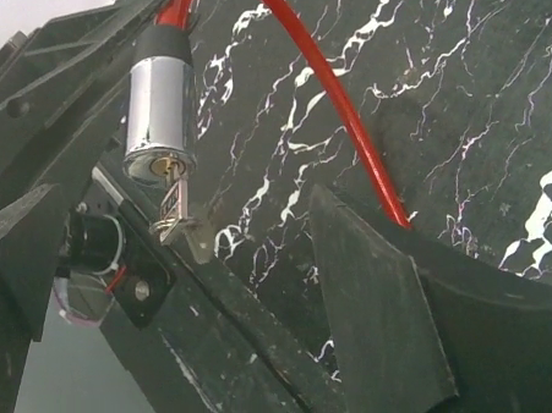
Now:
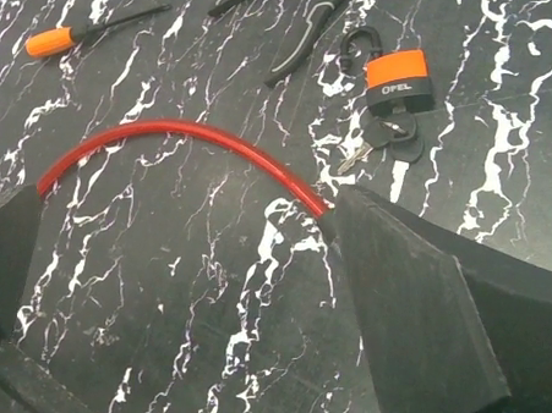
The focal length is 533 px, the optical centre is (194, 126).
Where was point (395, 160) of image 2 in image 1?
out of view
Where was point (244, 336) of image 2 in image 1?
hidden
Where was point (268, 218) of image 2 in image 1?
[545, 188]
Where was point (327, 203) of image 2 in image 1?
out of view
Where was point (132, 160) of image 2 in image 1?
[362, 88]
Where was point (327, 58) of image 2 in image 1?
out of view
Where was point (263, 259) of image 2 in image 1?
[532, 237]
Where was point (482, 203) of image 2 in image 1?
out of view
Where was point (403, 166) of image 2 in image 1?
out of view
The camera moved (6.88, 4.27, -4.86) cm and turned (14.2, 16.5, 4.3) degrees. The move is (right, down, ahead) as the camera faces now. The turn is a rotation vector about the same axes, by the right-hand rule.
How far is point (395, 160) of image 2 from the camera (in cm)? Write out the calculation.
Match in image 1: out of view, so can't triangulate
Depth by eye ≈ 38.1 cm
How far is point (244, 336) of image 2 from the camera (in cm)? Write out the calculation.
Match in image 1: hidden, so can't triangulate
Depth by eye ≈ 38.6 cm
